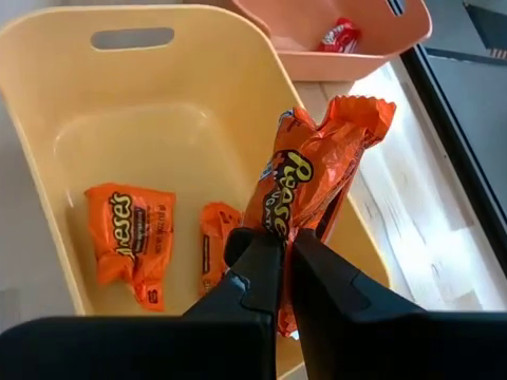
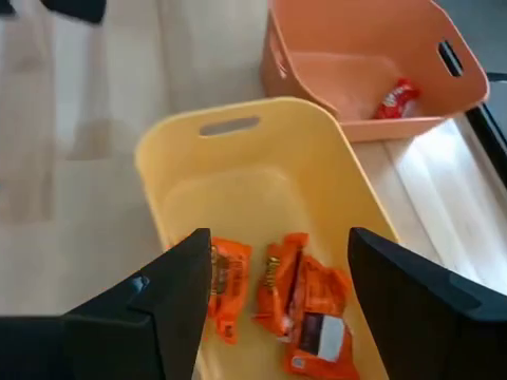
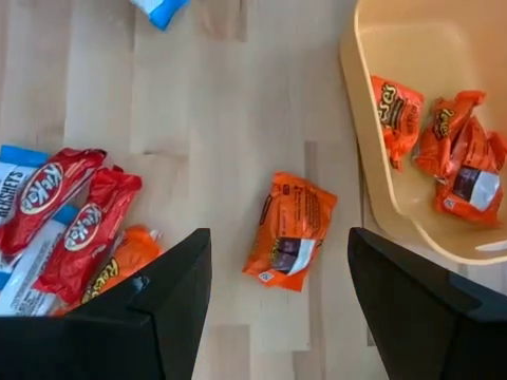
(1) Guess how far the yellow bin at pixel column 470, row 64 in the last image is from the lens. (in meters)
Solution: 0.29 m
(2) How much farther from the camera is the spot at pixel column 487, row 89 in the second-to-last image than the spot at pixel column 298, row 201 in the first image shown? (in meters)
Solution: 0.22 m
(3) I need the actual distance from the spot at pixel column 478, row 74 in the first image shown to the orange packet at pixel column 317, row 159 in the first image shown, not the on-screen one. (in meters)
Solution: 2.75 m
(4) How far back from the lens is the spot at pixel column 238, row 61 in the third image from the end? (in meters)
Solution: 0.22 m
